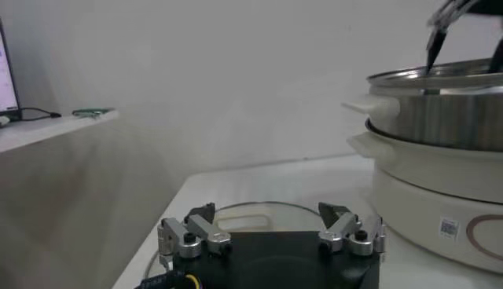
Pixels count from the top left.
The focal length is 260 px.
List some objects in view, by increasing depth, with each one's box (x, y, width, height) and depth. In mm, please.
1. stainless steel steamer pot: [343, 59, 160, 93], 249 mm
2. white electric cooker: [344, 60, 159, 213], 273 mm
3. white shelf: [0, 111, 119, 42], 373 mm
4. computer monitor: [0, 20, 21, 100], 611 mm

